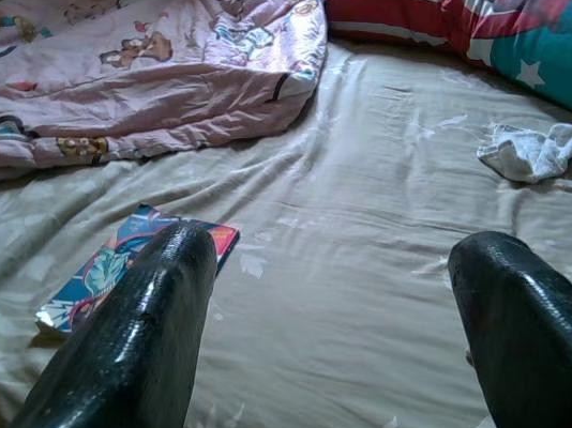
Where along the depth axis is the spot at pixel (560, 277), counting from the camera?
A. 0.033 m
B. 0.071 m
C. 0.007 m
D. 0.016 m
B
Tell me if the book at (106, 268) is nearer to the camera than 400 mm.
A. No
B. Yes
A
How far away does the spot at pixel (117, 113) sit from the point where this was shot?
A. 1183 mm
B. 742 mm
B
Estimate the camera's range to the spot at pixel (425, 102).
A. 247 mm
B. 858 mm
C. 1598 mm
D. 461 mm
B
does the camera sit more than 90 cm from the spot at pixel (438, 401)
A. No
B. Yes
A
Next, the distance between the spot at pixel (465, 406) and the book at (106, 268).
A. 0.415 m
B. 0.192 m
A
